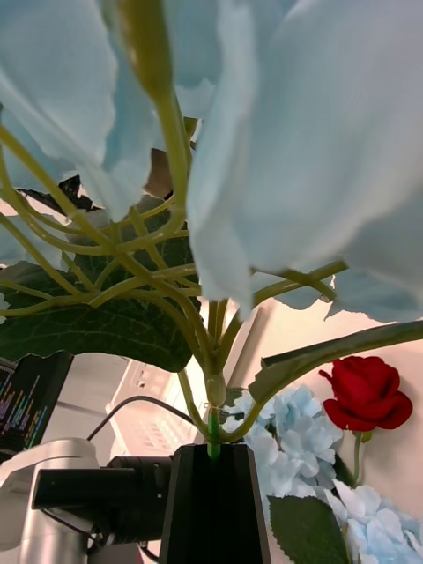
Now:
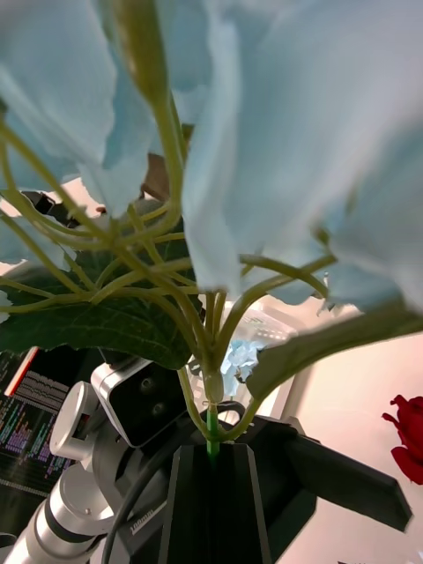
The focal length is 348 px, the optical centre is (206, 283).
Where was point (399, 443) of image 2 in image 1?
[331, 396]
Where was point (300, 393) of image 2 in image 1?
[251, 352]
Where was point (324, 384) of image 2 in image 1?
[273, 345]
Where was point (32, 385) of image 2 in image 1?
out of view
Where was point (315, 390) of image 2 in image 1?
[264, 350]
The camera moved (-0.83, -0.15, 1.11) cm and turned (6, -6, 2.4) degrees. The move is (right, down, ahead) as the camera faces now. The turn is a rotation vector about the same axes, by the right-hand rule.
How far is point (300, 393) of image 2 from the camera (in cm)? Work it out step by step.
In image 1: (251, 352)
Lens distortion: small
Without the rotation = (251, 352) rotated by (-6, 6, -2.4) degrees = (294, 390)
Parallax in x = 294 - 300 = -6 px, too small to triangulate
Depth ≈ 57.5 cm
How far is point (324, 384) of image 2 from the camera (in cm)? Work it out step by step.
In image 1: (273, 345)
Lens distortion: small
Without the rotation = (273, 345) rotated by (-6, 6, -2.4) degrees = (317, 382)
Parallax in x = 317 - 324 = -7 px, too small to triangulate
Depth ≈ 53.5 cm
